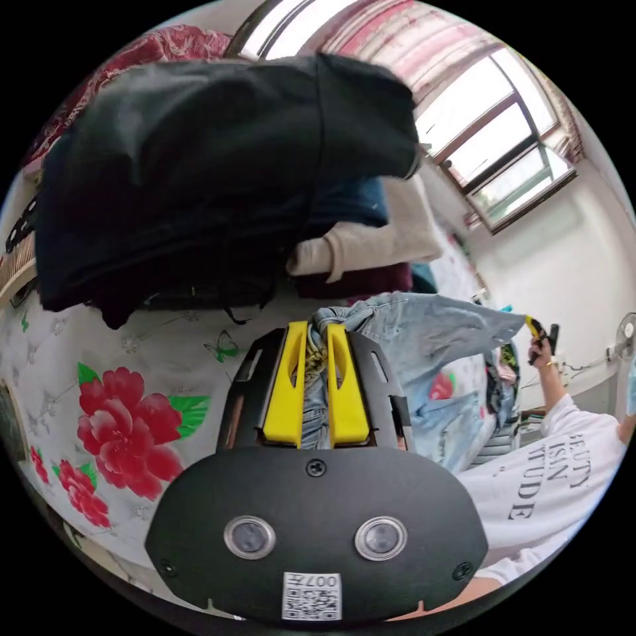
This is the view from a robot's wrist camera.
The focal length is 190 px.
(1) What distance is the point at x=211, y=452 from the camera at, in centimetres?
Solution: Roughly 17.4 centimetres from the viewpoint.
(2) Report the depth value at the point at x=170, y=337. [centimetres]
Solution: Maybe 20.0 centimetres.
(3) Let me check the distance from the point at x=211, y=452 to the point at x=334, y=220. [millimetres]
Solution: roughly 287 millimetres
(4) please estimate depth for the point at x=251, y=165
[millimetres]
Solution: Roughly 66 millimetres from the viewpoint.
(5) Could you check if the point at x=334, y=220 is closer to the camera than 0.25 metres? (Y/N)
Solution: Y.
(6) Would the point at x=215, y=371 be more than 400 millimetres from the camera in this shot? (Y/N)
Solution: N.
